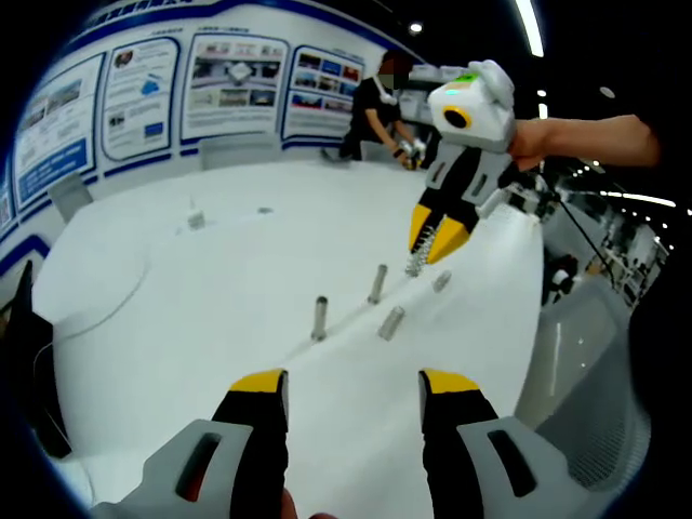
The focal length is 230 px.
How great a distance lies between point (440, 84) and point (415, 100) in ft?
1.39

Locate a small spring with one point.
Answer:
(415, 261)

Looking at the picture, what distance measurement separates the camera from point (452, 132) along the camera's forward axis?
176 mm

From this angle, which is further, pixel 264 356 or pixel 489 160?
pixel 264 356

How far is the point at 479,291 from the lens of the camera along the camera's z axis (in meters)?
0.37

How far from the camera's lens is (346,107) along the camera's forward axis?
7.443 feet

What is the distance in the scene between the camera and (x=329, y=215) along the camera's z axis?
1.750 ft

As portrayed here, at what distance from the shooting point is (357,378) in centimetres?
21.0

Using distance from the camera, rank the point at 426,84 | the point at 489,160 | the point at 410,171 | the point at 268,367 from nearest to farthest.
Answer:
the point at 489,160
the point at 268,367
the point at 410,171
the point at 426,84

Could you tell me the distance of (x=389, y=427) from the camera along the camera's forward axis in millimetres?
168

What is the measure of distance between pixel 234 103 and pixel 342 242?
78.30 inches

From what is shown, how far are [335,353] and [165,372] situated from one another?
0.622ft

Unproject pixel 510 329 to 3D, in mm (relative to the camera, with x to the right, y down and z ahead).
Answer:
(263, 106, 297)

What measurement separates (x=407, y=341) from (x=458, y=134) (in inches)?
9.21

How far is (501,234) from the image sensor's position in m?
0.70

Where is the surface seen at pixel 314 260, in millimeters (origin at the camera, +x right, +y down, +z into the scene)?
(-58, -7, 372)

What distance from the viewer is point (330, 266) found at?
0.36 meters

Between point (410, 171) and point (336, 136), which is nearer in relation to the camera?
point (410, 171)
